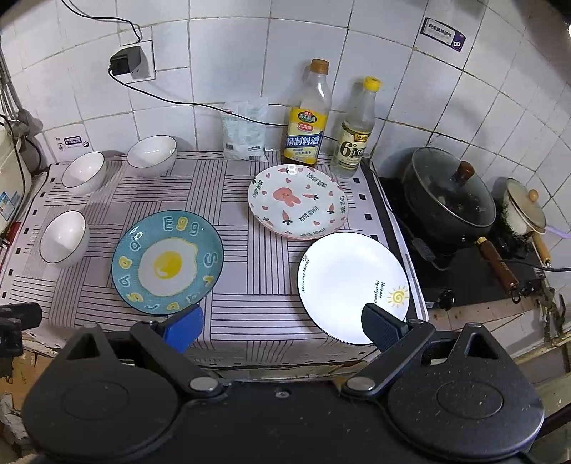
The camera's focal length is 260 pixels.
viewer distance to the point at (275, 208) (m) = 0.51
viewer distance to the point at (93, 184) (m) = 0.45
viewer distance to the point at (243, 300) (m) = 0.40
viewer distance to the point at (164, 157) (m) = 0.55
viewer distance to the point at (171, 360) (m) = 0.07
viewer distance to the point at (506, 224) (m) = 0.59
